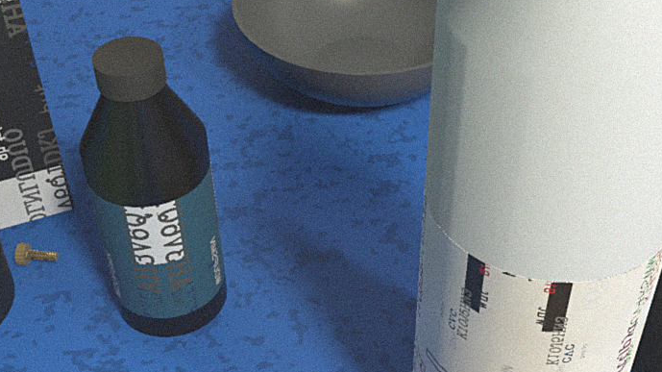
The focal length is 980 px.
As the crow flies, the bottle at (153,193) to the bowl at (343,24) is 30 centimeters.
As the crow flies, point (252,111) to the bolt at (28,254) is 18 centimeters.
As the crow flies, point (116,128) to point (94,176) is 3 centimeters.
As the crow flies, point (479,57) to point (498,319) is 10 centimeters.
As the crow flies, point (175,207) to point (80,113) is 22 centimeters.
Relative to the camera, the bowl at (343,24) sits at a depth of 70 centimeters.
